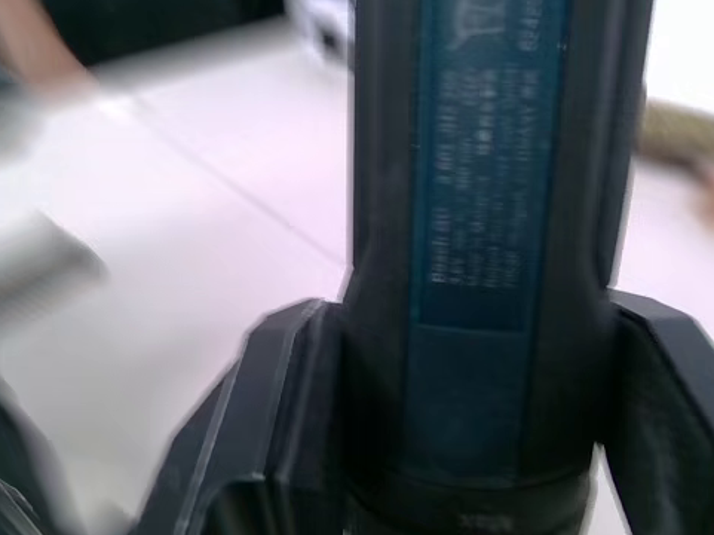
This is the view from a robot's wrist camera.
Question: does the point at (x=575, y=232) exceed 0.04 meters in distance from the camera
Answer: Yep

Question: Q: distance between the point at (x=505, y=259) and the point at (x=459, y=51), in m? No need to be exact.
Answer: About 0.02 meters

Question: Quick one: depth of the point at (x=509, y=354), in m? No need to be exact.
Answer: About 0.07 meters

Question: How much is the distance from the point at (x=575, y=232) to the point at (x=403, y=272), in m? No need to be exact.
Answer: About 0.02 meters

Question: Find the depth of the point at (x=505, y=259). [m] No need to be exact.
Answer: About 0.06 meters

